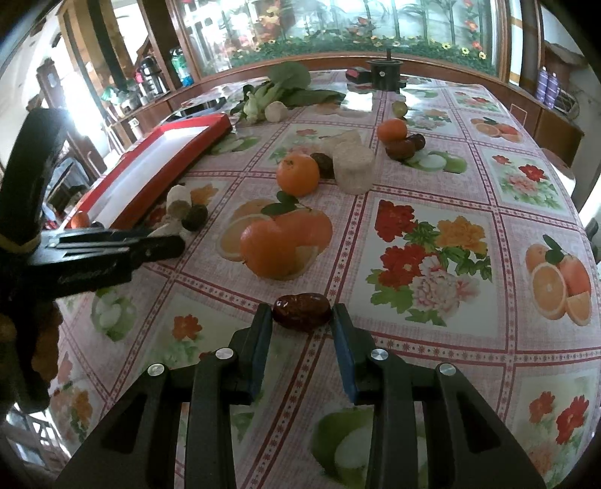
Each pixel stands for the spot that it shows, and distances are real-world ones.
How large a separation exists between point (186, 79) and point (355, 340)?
5.555 ft

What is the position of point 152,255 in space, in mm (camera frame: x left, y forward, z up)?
(104, 141, -3)

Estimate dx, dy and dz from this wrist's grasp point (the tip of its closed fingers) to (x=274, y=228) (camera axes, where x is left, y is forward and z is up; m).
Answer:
(0.015, 0.007, 0.050)

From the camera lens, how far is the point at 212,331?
13.6 cm

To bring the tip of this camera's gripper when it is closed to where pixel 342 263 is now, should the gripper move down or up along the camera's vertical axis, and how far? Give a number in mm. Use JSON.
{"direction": "up", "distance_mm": 29}

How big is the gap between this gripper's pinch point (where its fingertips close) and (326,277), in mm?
30

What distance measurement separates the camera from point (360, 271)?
0.467 feet

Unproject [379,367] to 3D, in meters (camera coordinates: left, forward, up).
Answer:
(-0.028, 0.070, -0.040)

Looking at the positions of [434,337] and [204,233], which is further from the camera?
[204,233]

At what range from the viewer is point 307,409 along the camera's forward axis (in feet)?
0.33

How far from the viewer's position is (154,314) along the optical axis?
5.86 inches

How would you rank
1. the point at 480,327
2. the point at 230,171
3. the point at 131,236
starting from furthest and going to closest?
1. the point at 230,171
2. the point at 131,236
3. the point at 480,327

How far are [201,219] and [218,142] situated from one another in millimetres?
164

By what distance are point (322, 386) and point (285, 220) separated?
121 mm

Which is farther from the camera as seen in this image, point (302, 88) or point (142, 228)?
point (302, 88)

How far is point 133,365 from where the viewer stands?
4.92 inches

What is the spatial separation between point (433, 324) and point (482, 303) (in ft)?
0.13

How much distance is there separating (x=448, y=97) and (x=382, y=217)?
1.150 feet

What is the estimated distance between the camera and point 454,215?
0.15m

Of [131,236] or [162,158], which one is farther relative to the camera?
[162,158]

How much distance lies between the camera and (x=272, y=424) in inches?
3.82

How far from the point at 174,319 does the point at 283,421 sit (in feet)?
0.34

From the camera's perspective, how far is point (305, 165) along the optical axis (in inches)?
6.74

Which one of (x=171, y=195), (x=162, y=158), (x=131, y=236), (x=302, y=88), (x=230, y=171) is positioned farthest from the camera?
(x=302, y=88)

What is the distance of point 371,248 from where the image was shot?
15.1 cm

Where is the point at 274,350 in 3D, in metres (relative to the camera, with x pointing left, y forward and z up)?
(0.014, 0.123, -0.057)

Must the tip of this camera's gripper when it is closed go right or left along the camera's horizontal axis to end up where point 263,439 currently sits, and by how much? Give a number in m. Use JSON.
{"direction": "left", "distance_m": 0.020}
